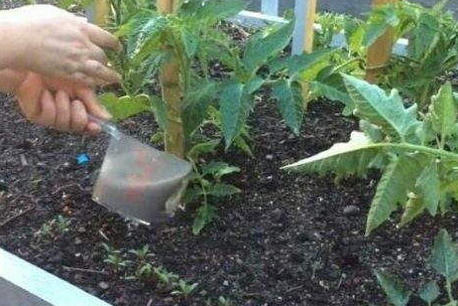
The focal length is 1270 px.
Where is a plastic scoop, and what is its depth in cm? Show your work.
Position in the image: (139, 178)
Opposite edges: (89, 118), (174, 210)
Size in the image = sqrt((174 - 89)^2 + (210 - 118)^2) = 125 px
Actual size: about 16.6 cm
Distance = focal length * actual size / size in the image = 1270 * 16.6 / 125 = 168.7 cm
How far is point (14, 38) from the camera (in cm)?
142.7
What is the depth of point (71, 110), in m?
1.57
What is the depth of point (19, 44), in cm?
143.0
